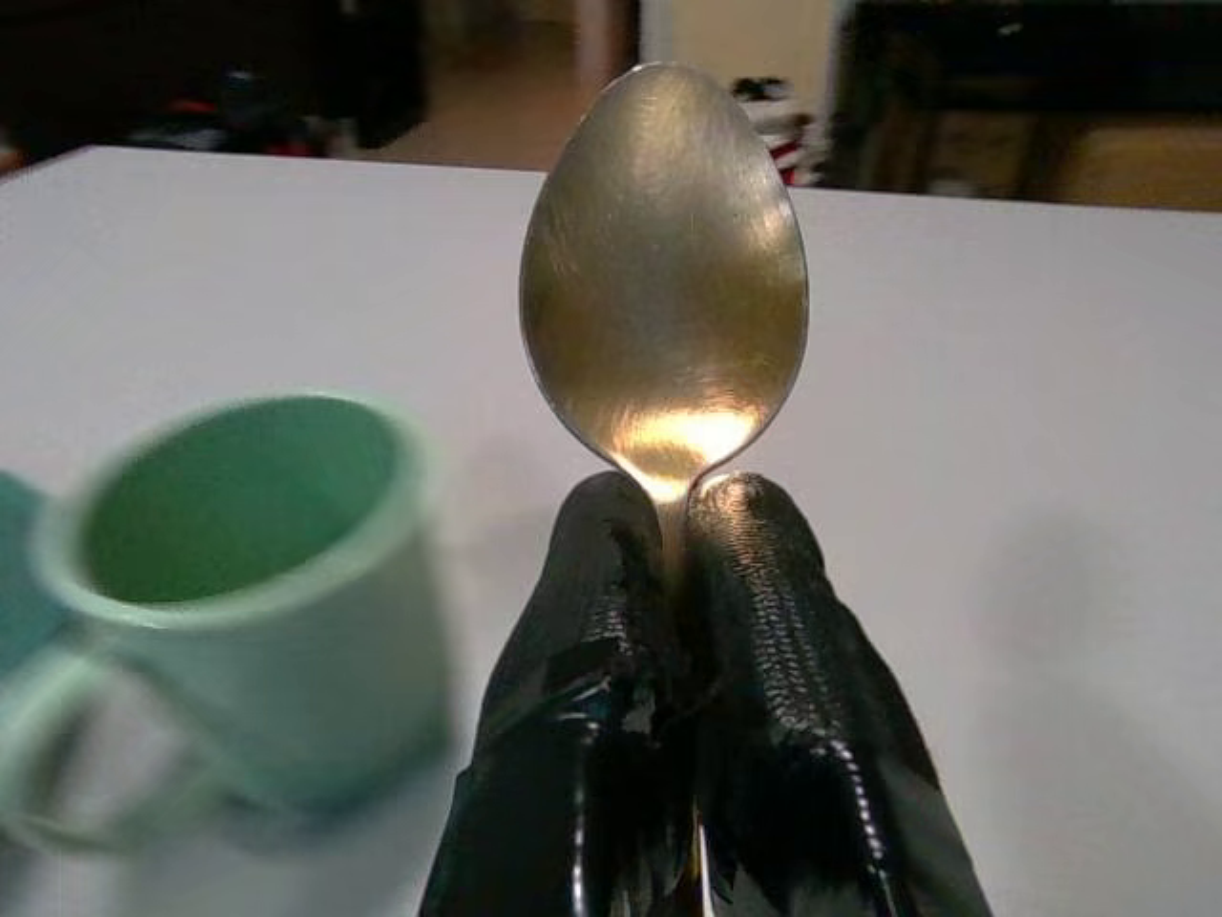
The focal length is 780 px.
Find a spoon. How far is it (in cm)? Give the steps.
Position in the image: (663, 262)
Edge pixels: (525, 239), (788, 390)
Size in pixels = sqrt((788 - 525)^2 + (390 - 239)^2) = 303 px
True size ≈ 4.4 cm
Distance = focal length * true size / size in pixels = 780 * 4.4 / 303 = 11.3 cm
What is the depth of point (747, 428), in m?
0.113
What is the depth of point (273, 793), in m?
0.211
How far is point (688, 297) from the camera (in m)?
0.114
